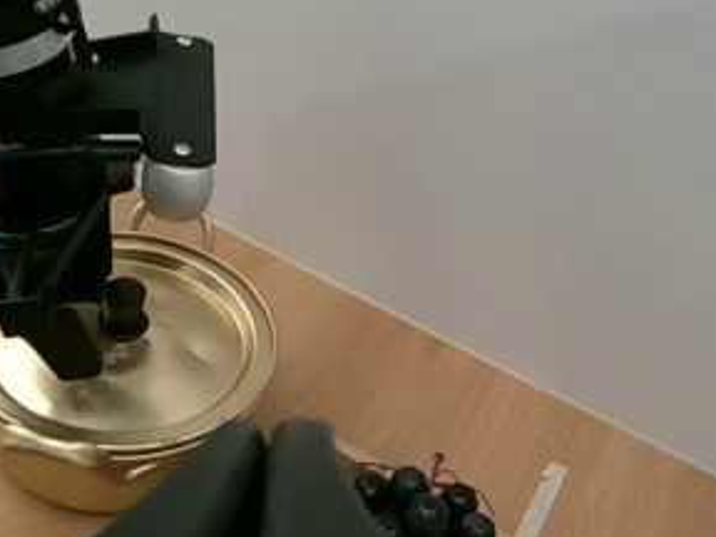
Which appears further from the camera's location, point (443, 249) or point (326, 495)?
point (443, 249)

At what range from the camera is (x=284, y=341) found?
654 mm

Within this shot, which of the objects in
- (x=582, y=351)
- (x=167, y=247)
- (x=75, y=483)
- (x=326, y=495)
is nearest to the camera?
(x=326, y=495)

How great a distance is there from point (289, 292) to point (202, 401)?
8.03 inches

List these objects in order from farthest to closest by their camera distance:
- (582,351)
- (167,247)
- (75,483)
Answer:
1. (582,351)
2. (167,247)
3. (75,483)

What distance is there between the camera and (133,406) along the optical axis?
48.6 centimetres

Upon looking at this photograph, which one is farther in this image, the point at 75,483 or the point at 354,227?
the point at 354,227

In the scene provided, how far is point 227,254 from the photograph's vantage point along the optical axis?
0.714m

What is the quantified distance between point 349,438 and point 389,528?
0.409ft

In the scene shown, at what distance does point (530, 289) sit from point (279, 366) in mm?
171

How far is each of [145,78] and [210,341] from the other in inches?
6.47

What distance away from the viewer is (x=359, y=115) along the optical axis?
630 millimetres

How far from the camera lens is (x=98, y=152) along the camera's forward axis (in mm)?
424

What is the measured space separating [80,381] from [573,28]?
325 millimetres

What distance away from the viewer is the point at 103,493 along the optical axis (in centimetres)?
49.6

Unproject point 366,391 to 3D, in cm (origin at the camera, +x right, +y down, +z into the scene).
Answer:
(0.6, 7.9, 63.3)

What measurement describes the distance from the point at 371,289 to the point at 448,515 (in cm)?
22.3

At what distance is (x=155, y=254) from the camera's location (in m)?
0.583

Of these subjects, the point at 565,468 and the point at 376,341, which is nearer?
the point at 565,468

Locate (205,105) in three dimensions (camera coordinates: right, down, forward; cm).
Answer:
(-7.0, -7.5, 44.0)

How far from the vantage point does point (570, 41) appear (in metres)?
0.536

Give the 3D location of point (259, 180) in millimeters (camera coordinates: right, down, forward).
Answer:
(-71, -65, 698)

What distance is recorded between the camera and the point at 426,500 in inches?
18.93
